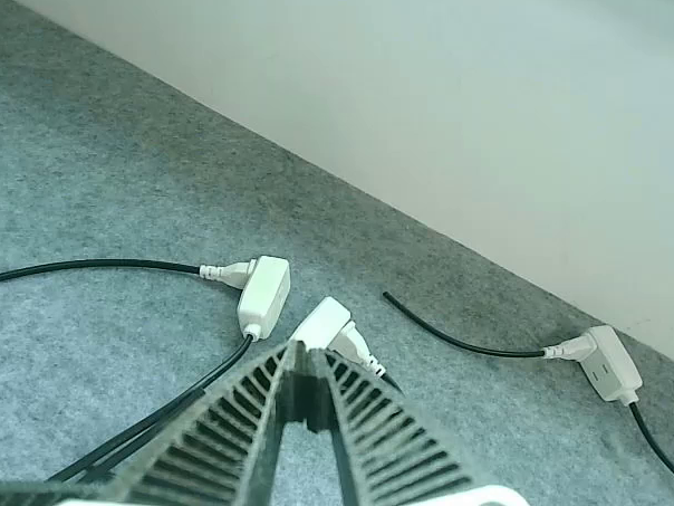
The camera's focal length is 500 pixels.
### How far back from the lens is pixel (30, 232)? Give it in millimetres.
I'd say 293 mm.

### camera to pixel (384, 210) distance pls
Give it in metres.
Approximately 0.368 m.

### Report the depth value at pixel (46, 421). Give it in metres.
Roughly 0.238 m.

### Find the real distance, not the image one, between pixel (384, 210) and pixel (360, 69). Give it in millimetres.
107 mm

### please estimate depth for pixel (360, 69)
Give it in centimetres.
Around 37.6 cm.

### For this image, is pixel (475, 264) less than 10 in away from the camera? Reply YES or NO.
NO.

